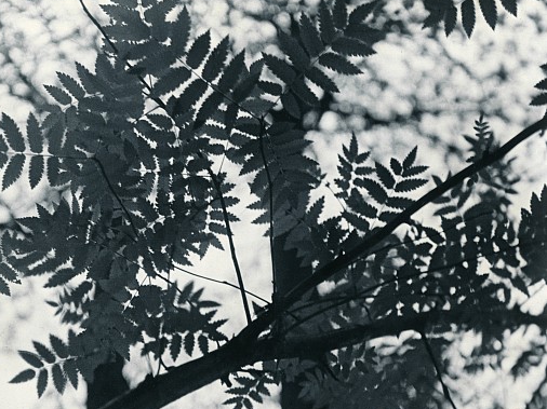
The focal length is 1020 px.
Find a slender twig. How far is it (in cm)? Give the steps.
Pixel: (269, 204)
Edges: (263, 118), (274, 299)
Apparent size = sqrt((274 - 263)^2 + (299 - 118)^2) = 181 px
Real size: about 17.5 cm
Depth = focal length * real size / apparent size = 1020 * 17.5 / 181 = 98.6 cm
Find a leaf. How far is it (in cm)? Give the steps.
Pixel: (181, 32)
Edges: (177, 56), (184, 8)
Apparent size = sqrt((184 - 177)^2 + (56 - 8)^2) = 49 px
Real size: about 4.2 cm
Depth = focal length * real size / apparent size = 1020 * 4.2 / 49 = 87.4 cm
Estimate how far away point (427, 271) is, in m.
0.980
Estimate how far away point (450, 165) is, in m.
1.069
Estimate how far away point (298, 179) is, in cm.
94.2
